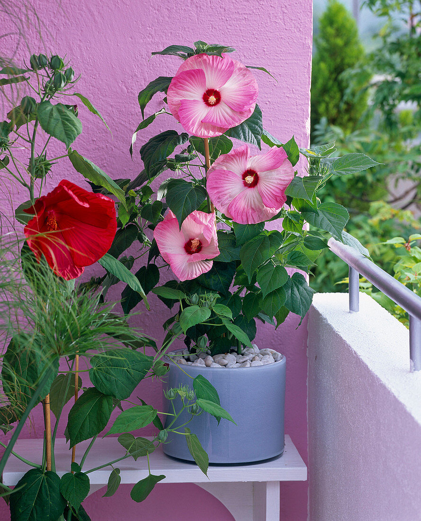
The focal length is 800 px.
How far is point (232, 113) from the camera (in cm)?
166.7
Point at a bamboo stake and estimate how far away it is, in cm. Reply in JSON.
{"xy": [76, 399], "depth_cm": 180.9}
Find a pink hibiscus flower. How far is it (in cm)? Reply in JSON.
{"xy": [211, 94], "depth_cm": 167.1}
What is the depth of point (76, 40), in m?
2.025
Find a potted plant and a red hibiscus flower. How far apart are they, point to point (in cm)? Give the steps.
Potted plant: at (227, 247), depth ≈ 178.1 cm
Red hibiscus flower: at (71, 229), depth ≈ 149.8 cm
Gap across the image ≈ 29.7 cm
Depth gap = 178.1 − 149.8 = 28.3 cm
Distance = √(gap across the image² + depth gap²) = √(29.7² + 28.3²) = 41.0 cm
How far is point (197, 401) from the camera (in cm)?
167.2
